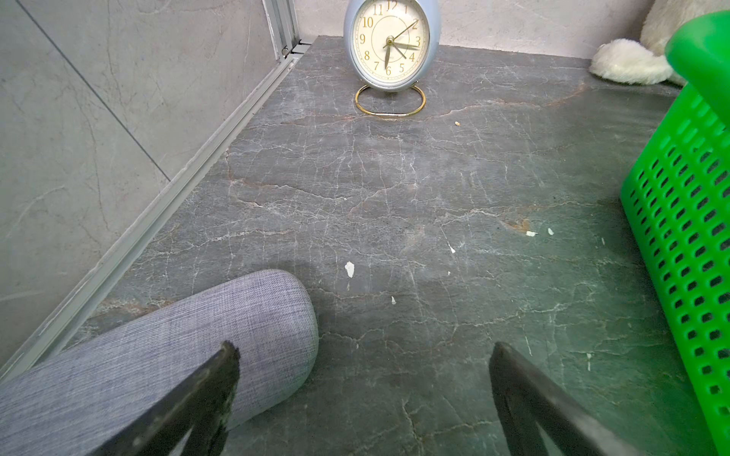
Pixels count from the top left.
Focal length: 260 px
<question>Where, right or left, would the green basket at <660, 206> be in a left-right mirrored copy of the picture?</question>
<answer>left</answer>
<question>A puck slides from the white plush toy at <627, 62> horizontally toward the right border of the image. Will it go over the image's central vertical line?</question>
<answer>no</answer>
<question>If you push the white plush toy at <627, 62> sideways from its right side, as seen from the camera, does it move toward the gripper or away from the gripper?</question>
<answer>toward the gripper</answer>
